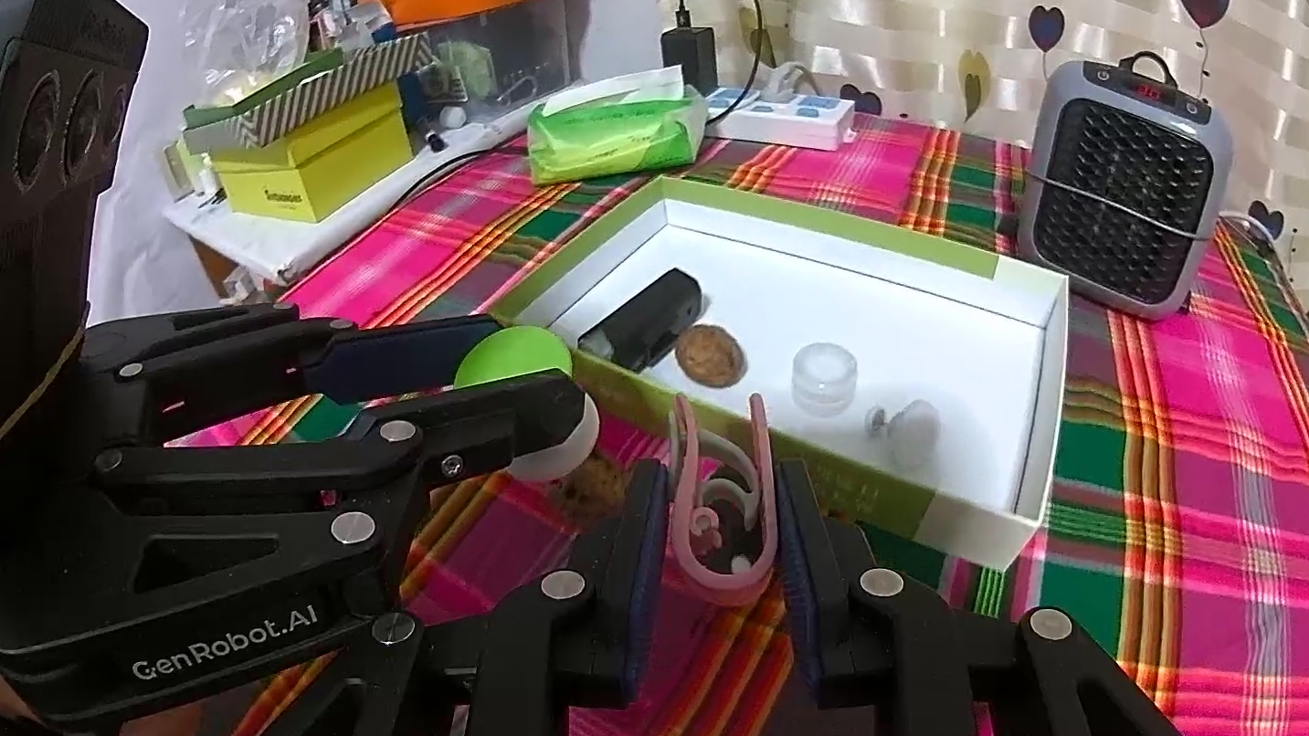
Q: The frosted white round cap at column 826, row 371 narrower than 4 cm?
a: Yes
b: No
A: a: Yes
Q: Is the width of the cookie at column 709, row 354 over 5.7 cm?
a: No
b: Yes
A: a: No
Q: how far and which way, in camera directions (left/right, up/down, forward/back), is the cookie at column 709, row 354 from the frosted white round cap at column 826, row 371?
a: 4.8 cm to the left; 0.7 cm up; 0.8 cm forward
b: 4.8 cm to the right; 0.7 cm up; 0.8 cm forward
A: a: 4.8 cm to the left; 0.7 cm up; 0.8 cm forward
